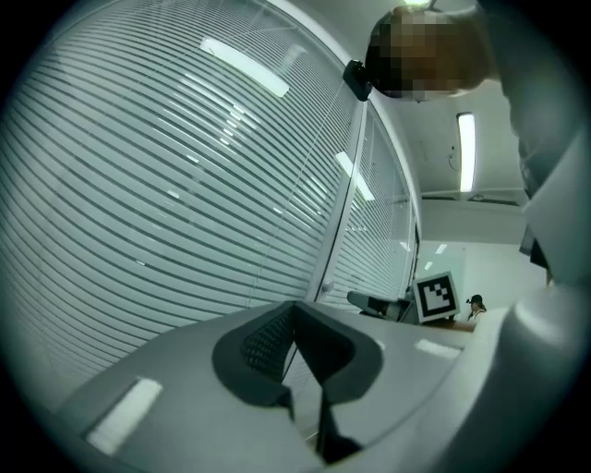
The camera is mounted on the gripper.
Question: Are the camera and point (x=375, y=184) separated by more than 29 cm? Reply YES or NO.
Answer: YES

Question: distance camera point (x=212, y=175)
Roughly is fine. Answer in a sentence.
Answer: Seen from the camera, point (x=212, y=175) lies at a depth of 21 cm.

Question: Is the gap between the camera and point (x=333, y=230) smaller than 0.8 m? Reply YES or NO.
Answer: YES

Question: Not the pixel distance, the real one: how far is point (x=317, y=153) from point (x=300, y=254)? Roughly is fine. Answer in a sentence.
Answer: The real-world distance between point (x=317, y=153) and point (x=300, y=254) is approximately 28 cm.

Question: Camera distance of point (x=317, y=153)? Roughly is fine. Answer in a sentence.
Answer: From where the picture was taken, point (x=317, y=153) is about 35 cm away.

